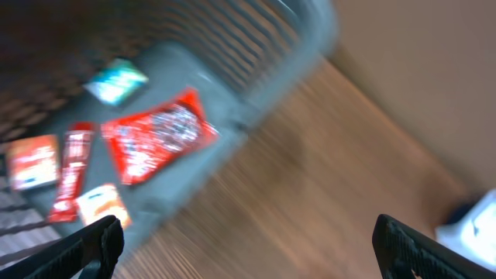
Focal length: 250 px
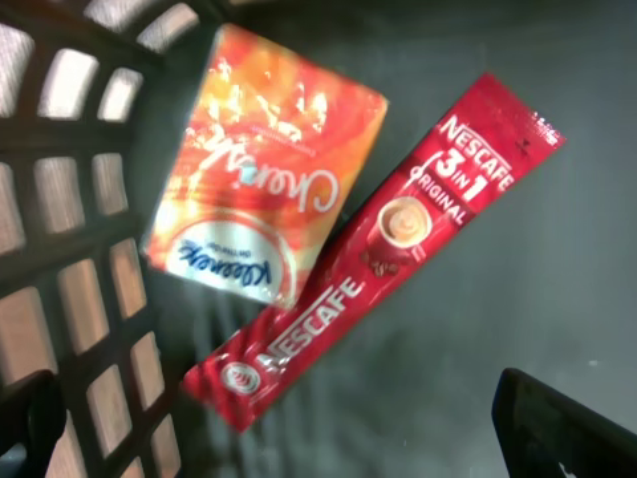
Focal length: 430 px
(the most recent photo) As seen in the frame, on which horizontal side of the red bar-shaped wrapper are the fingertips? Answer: left
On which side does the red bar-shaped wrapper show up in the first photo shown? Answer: left
